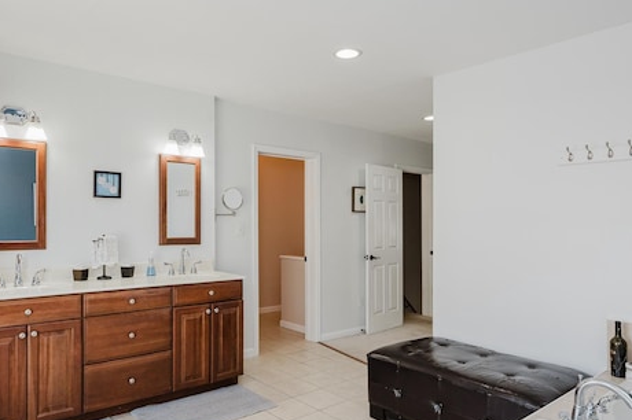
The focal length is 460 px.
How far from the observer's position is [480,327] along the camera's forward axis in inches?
131

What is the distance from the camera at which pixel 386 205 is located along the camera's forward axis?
5.71 metres

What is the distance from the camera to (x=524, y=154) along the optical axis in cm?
315

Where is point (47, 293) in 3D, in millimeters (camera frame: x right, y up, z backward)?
(-1663, -514, -2699)

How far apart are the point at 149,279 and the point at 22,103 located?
4.99 ft

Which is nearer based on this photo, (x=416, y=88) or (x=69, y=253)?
(x=69, y=253)

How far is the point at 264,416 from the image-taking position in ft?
10.1

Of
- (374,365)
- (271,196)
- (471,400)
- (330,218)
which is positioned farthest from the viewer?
(271,196)

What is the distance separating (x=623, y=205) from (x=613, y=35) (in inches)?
39.0

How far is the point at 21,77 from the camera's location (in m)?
3.08

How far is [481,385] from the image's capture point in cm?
251

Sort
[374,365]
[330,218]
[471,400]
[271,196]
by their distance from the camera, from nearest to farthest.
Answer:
[471,400], [374,365], [330,218], [271,196]

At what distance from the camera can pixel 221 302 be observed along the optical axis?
3.56 meters

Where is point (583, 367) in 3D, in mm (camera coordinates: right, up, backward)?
(1608, -955, -2843)

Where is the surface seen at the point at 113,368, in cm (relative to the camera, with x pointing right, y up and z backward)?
(-136, -107, -294)

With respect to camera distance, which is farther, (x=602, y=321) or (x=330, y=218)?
(x=330, y=218)

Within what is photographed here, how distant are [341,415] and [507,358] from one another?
1.15 meters

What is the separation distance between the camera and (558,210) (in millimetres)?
2987

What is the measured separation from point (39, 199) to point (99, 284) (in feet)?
2.45

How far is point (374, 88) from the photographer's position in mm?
3948

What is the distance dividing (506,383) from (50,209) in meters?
3.16

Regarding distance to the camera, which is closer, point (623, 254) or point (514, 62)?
point (623, 254)

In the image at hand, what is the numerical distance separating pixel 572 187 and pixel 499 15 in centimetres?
113
